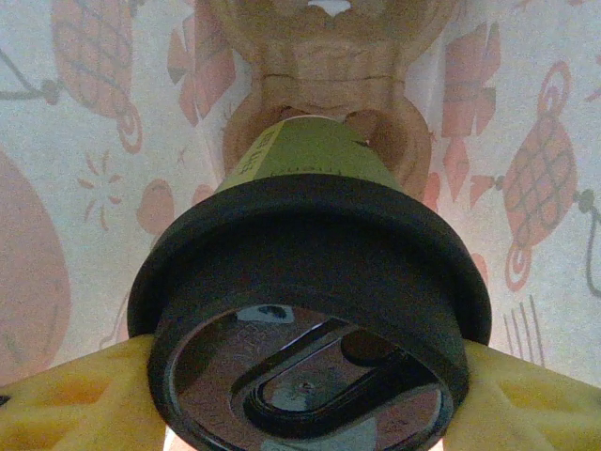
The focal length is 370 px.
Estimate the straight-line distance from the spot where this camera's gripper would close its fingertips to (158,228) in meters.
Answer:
0.076

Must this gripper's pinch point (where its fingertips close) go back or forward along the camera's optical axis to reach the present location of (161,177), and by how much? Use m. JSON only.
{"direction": "forward", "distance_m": 0.046}

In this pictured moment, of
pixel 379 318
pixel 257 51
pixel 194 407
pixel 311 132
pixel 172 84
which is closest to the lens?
pixel 379 318

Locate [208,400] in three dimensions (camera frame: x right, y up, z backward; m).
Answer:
(-0.020, -0.039, -0.082)

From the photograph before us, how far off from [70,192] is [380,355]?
3.29 inches

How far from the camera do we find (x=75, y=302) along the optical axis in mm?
94

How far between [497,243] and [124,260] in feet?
0.407

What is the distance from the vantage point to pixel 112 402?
0.213 feet

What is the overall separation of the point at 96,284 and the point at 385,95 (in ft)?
0.485

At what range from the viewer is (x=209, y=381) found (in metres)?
0.080

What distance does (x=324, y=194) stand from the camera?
0.072 m

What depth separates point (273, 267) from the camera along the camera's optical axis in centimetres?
6.5

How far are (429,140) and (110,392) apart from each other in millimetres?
175

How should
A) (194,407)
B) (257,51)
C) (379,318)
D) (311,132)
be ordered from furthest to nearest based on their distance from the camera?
(257,51) → (311,132) → (194,407) → (379,318)

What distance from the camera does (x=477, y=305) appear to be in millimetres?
83

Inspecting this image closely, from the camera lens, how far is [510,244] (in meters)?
0.118

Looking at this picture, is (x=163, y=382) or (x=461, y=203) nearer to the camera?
(x=163, y=382)

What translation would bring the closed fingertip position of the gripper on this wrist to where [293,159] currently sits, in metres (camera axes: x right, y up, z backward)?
(-0.003, 0.051, -0.002)

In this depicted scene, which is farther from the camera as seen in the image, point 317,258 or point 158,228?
point 158,228

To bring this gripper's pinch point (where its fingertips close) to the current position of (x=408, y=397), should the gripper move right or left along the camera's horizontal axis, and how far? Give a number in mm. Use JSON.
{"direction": "right", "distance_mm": 21}

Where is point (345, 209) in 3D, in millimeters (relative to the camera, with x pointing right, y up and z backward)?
(9, 3, -71)

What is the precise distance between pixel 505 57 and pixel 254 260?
0.397 ft

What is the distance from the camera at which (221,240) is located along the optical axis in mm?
75

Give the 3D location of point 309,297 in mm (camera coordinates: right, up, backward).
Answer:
(2, -12, -62)

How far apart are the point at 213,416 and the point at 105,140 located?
8.0 centimetres

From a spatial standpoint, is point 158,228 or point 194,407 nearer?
point 194,407

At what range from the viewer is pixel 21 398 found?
63mm
